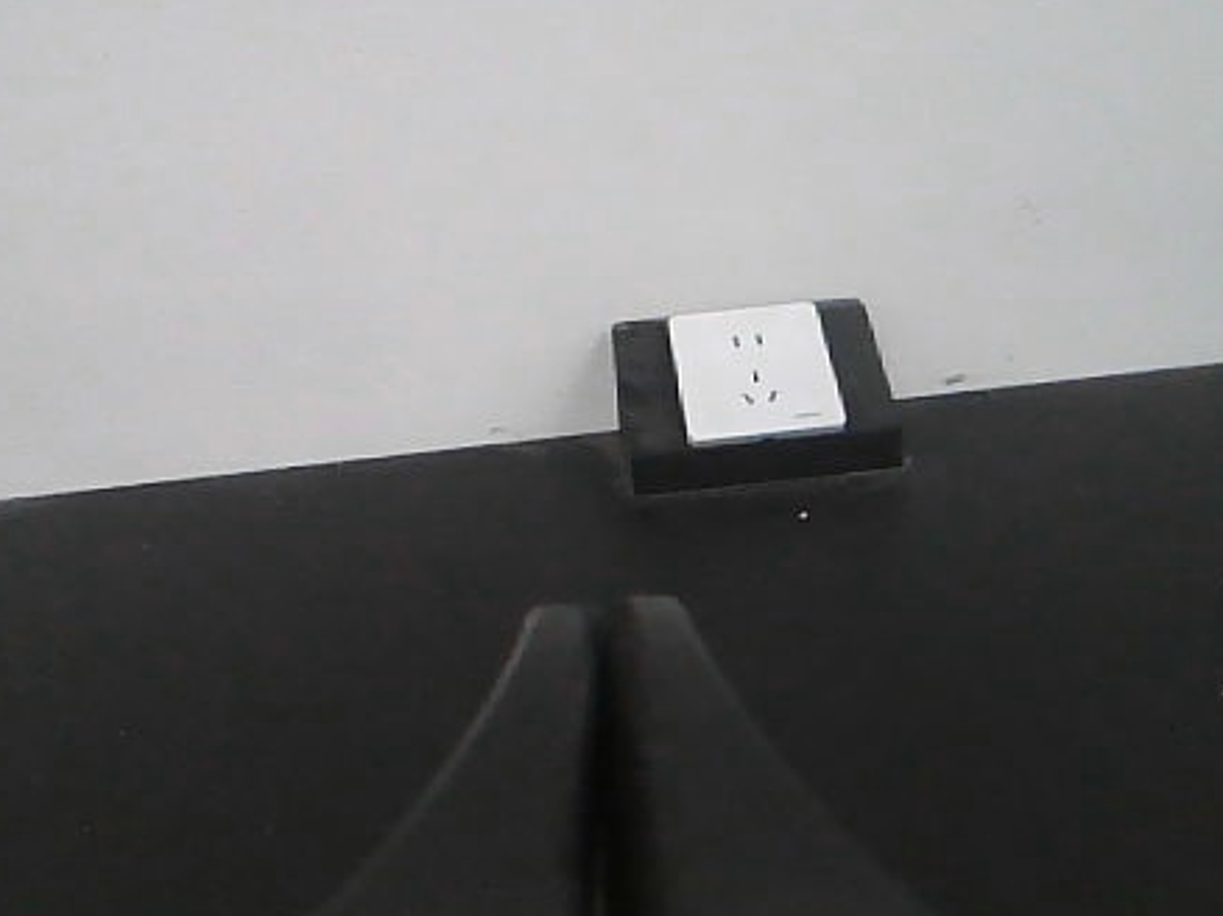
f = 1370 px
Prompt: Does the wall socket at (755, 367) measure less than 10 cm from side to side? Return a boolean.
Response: True

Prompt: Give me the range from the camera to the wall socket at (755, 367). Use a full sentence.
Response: The range from the camera to the wall socket at (755, 367) is 30.0 in.

